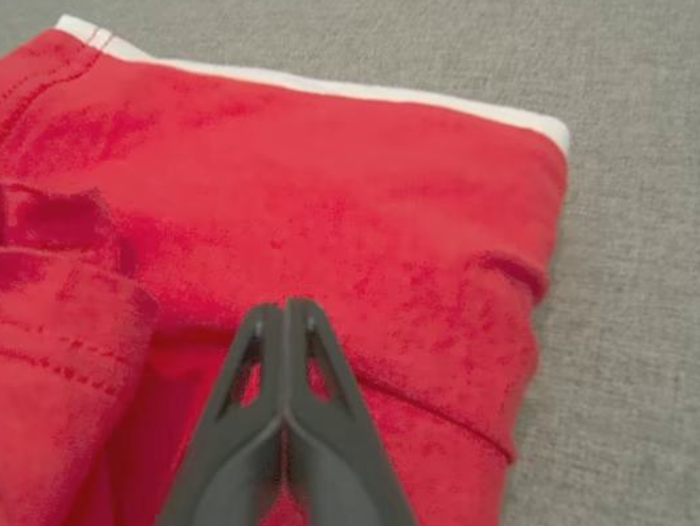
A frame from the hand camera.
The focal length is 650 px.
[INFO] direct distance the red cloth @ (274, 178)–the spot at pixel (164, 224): 28 mm
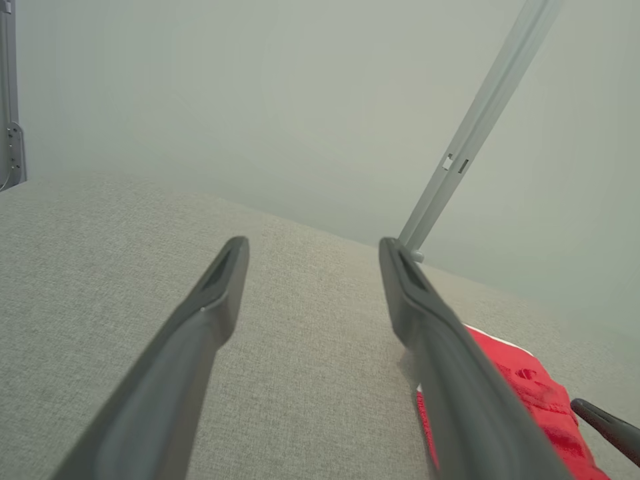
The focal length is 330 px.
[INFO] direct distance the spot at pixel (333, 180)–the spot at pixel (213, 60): 367 mm
